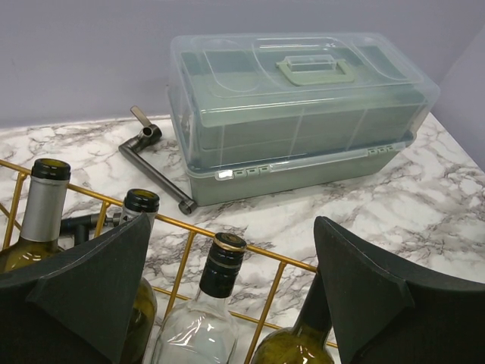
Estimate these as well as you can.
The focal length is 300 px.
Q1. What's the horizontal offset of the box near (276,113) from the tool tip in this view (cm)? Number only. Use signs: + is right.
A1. +4.9

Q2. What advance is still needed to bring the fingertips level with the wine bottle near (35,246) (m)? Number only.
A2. 0.042

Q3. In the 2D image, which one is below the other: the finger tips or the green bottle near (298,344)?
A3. the green bottle near (298,344)

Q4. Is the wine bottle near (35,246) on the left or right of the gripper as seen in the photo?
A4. left

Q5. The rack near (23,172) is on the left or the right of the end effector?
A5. left

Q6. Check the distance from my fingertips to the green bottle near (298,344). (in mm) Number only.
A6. 152

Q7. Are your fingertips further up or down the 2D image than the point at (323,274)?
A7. up

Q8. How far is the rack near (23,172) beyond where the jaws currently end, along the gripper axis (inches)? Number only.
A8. 4.1

